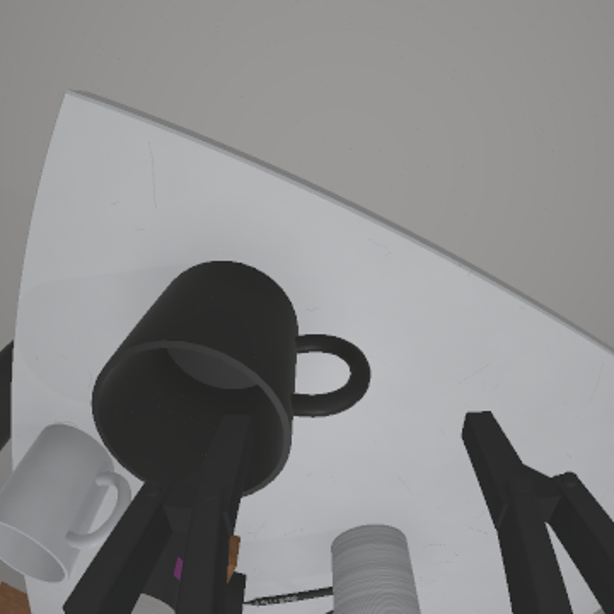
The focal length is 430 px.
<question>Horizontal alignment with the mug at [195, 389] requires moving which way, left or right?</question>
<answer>Left.</answer>
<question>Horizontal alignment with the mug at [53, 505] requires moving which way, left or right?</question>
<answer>Left.</answer>
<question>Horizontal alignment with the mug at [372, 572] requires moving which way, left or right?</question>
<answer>Right.</answer>
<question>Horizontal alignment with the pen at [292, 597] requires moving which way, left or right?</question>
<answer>Left.</answer>
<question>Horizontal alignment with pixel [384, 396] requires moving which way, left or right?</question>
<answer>Right.</answer>
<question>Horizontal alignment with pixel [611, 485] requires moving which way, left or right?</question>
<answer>Right.</answer>
